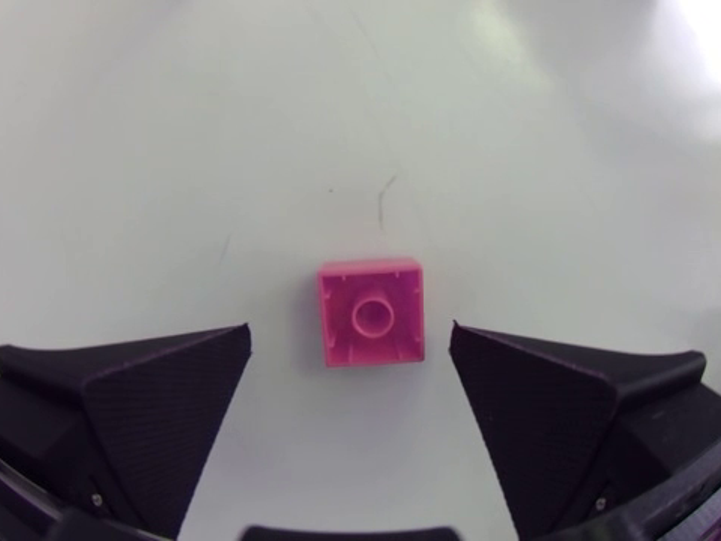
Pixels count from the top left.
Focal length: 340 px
(1) How far into the scene is point (434, 38), counting from the camera? Give it in cm. A rough figure will do. Write numbers in words.
Solution: eleven centimetres
(2) From this vantage point, how far off is point (419, 335)? Give it in cm. A rough figure will do. Write numbers in words.
Solution: eleven centimetres
(3) How far would I have to move to get from point (419, 335) to point (218, 81) in a straight line? Give it in cm. A rough figure will do. Write numbers in words.
Solution: twelve centimetres
(4) Tell me the distance between the camera and point (473, 157). Give it in cm. A rough figure will do. Write numbers in words.
Solution: twelve centimetres
(5) How much distance separates the camera from point (111, 86)? Give it in cm. A rough figure will do. Write numbers in words.
Solution: eleven centimetres
(6) How far off is point (562, 263) from whoever took this picture? Give it in cm. A rough figure will do. Write numbers in words.
Solution: twelve centimetres
(7) How much distance separates the camera from point (353, 241)? Give it in cm. A rough figure will do. Write numbers in words.
Solution: twelve centimetres
(8) Estimate the distance that separates point (562, 263) and point (473, 157). Give it in cm. A rough figure will do. Write numbers in words.
Solution: six centimetres
